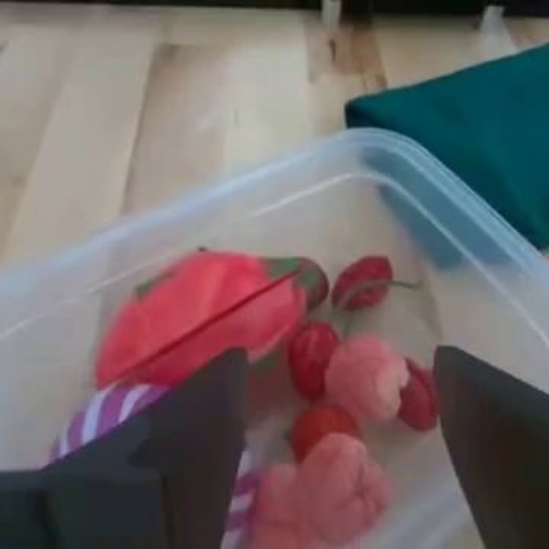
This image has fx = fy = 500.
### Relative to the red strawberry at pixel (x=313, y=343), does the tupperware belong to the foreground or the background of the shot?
the background

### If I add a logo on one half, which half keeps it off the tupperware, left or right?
left

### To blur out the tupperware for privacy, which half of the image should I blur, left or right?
right

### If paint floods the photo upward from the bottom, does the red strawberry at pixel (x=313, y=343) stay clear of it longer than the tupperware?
no

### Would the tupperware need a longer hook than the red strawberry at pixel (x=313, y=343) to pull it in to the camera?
yes

